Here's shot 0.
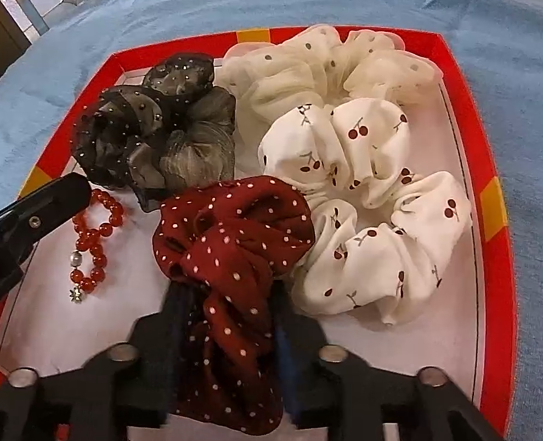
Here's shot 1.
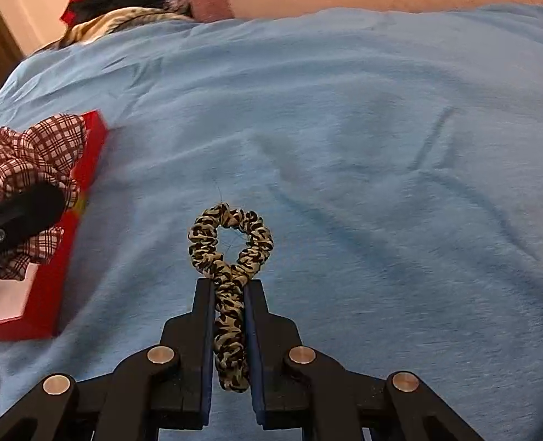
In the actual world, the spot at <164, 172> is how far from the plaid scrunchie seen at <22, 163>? around 0.169 meters
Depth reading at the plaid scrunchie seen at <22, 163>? around 0.110 meters
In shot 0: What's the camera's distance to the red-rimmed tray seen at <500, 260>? around 0.115 meters
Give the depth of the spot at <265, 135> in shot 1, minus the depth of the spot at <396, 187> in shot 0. 0.152 meters
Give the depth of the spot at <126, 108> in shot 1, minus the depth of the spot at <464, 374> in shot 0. 0.266 meters
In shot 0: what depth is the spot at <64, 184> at around 0.135 meters
